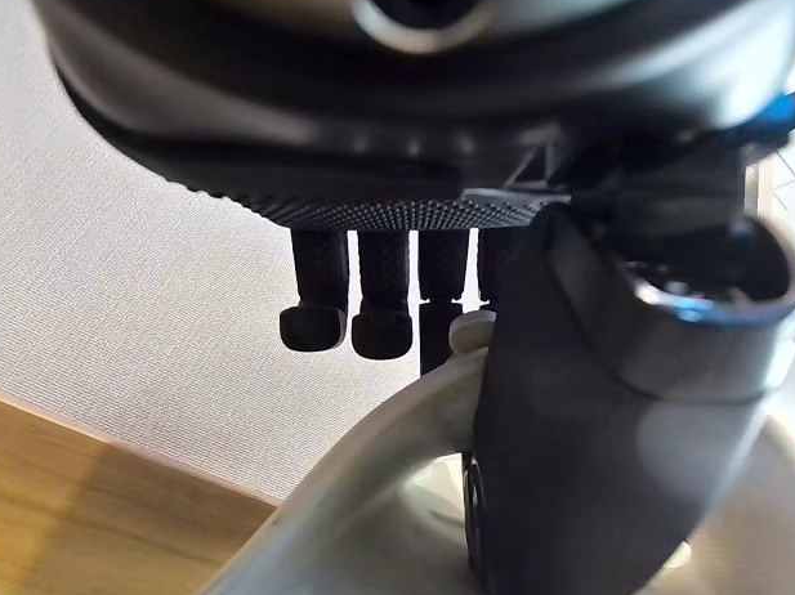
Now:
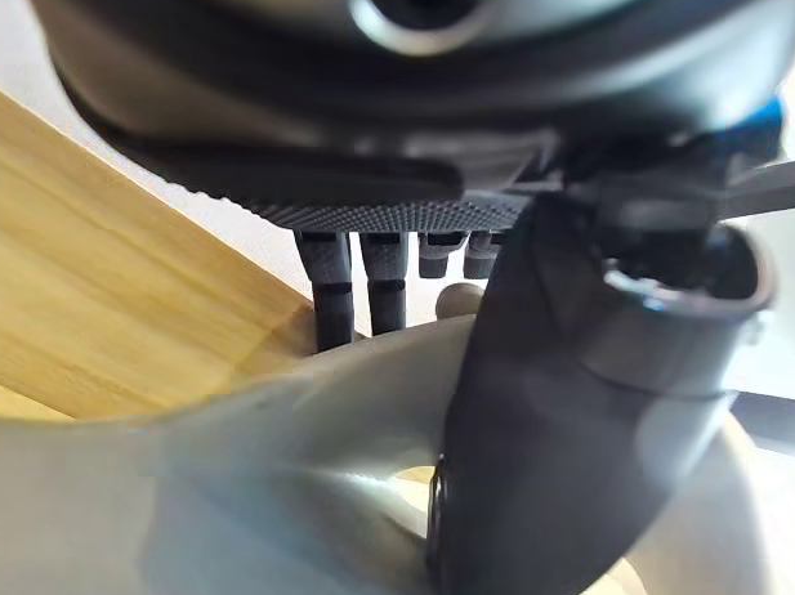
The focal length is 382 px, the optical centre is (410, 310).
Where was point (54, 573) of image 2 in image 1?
out of view
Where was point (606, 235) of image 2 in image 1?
on the gripper
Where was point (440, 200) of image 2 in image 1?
on the gripper
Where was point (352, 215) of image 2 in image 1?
on the gripper
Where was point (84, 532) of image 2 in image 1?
out of view
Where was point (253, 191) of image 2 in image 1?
on the gripper
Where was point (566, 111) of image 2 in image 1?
on the gripper
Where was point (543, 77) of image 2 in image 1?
on the gripper
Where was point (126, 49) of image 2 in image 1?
on the gripper
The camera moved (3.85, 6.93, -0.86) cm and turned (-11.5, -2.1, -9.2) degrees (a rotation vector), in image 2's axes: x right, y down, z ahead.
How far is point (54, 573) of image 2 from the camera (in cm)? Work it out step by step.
Match in image 1: out of view, so can't triangulate
Estimated depth ≈ 5.4 cm
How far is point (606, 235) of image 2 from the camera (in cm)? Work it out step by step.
Match in image 1: it moves with the camera, so can't triangulate
Estimated depth ≈ 4.7 cm
